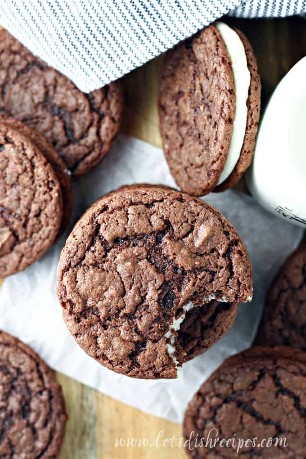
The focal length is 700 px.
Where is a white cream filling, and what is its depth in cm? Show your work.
Position in the image: (240, 94)
Edges: (230, 27), (230, 174)
Size in pixels = 174 - 27 = 147 px
Real size ~ 5.6 cm
Depth = focal length * real size / size in pixels = 700 * 5.6 / 147 = 26.7 cm
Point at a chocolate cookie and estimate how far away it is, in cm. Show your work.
Position in the image: (149, 278)
Edges: (79, 344), (218, 212)
Size in pixels = sqrt((218 - 79)**2 + (344 - 212)**2) = 192 px
Real size ~ 7.1 cm
Depth = focal length * real size / size in pixels = 700 * 7.1 / 192 = 25.9 cm
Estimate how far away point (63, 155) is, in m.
0.308
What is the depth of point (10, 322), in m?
0.317
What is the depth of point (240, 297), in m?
0.257
